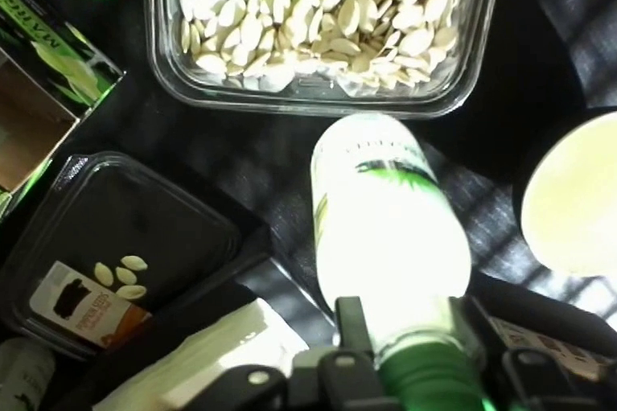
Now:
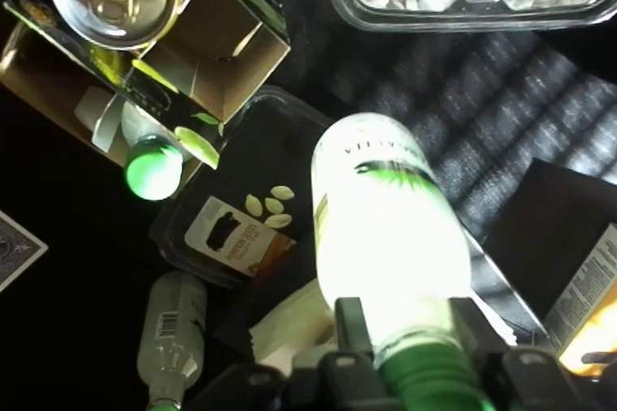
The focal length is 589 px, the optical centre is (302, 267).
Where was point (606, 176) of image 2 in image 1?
[483, 269]
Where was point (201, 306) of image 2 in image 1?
[38, 378]
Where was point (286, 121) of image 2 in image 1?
[137, 190]
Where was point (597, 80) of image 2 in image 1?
[467, 171]
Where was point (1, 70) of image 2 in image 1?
out of view
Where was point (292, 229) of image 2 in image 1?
[148, 300]
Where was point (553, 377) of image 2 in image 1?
on the gripper
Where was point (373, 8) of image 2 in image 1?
[202, 84]
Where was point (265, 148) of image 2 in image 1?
[115, 215]
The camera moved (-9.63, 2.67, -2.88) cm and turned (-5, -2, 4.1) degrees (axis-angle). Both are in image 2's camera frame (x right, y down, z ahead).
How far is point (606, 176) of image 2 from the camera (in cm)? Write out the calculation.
In image 1: (483, 269)
Lens distortion: small
Corrected for the turn = (483, 269) rotated by (5, 2, -4.1) degrees = (504, 203)
Shift in x = 504 − 606 = -102 px
Pixels from centre = 504 − 302 = 202 px
Depth = (focal length × move right − pixels from centre × move ahead) ÷ shift = (589 × (-9.63) − 202 × (-2.88)) ÷ (-102) = (-5672.07 − (-581.76)) ÷ (-102) = -5090.31 ÷ (-102) = 49.9 cm
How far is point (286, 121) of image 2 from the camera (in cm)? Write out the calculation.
In image 1: (137, 190)
Lens distortion: small
Corrected for the turn = (137, 190) rotated by (5, 2, -4.1) degrees = (150, 149)
Shift in x = 150 − 286 = -136 px
Pixels from centre = 150 − 302 = -152 px
Depth = (focal length × move right − pixels from centre × move ahead) ÷ shift = (589 × (-9.63) − (-152) × (-2.88)) ÷ (-136) = (-5672.07 − 437.76) ÷ (-136) = -6109.83 ÷ (-136) = 44.9 cm
